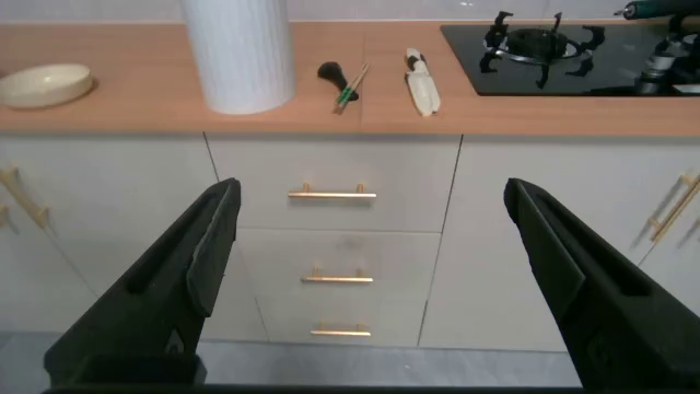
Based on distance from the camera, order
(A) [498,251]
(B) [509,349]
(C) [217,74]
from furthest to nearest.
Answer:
(B) [509,349] > (A) [498,251] > (C) [217,74]

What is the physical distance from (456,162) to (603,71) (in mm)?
333

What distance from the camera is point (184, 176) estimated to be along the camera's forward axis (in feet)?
1.885

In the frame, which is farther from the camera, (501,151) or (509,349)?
(509,349)

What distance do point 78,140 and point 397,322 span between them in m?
0.708

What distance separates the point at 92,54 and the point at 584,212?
100.6 centimetres

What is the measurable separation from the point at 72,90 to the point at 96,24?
0.569 m

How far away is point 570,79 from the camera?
589mm

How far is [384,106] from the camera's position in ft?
1.719

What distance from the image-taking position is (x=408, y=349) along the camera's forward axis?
96.4 cm

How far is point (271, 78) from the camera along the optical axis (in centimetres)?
49.7

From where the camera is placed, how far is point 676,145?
0.507 meters

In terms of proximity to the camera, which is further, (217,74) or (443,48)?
(443,48)

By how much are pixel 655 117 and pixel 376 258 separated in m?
0.482

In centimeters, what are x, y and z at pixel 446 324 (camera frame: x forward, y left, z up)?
(83.3, -22.5, -29.9)

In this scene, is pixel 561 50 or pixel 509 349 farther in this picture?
pixel 509 349

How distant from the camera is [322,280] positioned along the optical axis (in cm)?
70.7

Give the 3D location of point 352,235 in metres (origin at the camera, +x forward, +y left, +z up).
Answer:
(0.647, -0.005, -0.072)

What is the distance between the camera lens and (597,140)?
0.503 meters

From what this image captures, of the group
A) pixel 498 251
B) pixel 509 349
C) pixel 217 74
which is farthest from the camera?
pixel 509 349

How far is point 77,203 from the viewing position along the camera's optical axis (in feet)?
2.074

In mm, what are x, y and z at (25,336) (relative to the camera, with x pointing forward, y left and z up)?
(1042, 952, -412)

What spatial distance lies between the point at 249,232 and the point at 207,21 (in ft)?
1.166
